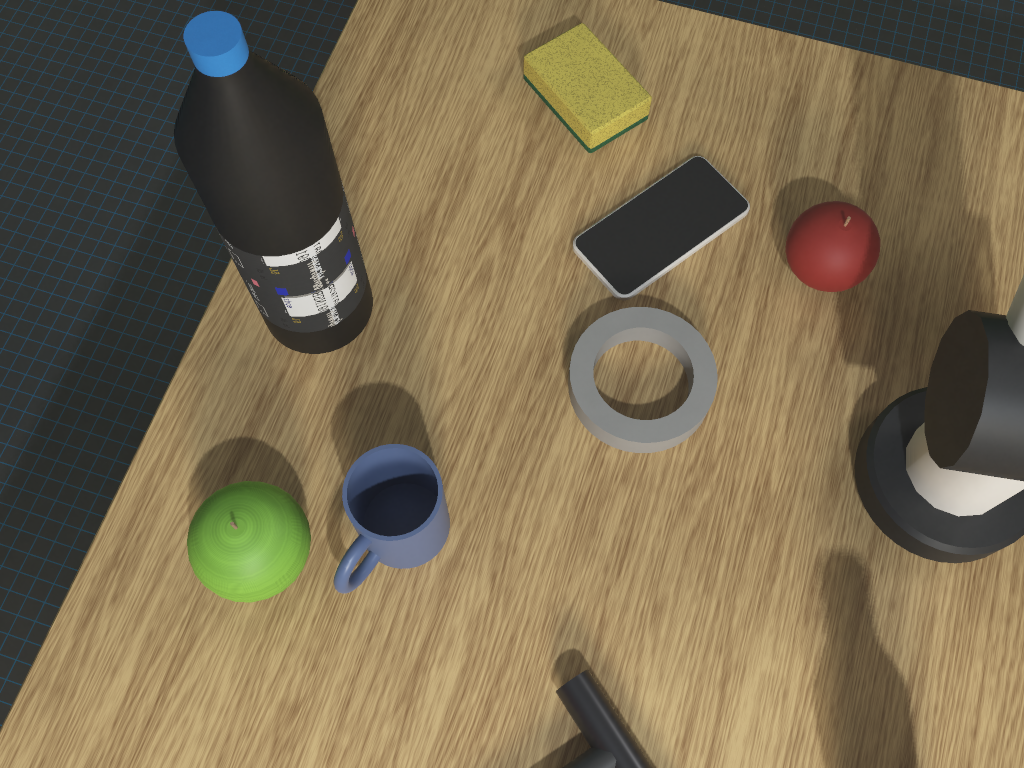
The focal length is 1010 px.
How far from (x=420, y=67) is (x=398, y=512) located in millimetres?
409

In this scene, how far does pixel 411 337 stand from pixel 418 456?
151 millimetres

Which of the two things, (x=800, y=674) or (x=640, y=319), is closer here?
(x=800, y=674)

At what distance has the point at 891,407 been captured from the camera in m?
0.744

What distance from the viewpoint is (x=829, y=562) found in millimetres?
735

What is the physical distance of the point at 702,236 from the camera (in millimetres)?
828

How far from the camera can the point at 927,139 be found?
874mm

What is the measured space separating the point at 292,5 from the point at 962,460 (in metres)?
1.811

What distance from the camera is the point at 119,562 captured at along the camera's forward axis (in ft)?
2.409

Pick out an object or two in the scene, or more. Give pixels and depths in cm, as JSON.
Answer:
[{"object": "sponge", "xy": [586, 87], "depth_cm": 85.8}, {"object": "bottle", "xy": [272, 188], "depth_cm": 58.7}]

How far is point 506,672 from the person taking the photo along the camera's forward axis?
0.705 meters

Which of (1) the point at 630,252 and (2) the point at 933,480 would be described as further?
(1) the point at 630,252

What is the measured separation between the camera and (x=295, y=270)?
0.674 m

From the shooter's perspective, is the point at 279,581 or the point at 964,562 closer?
the point at 279,581

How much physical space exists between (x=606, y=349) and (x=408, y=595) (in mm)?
242

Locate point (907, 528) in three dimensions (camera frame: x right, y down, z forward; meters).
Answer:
(0.278, 0.101, 0.711)

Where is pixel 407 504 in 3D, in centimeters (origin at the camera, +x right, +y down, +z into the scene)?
(-7.7, 8.9, 74.7)

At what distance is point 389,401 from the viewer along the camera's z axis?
782 mm
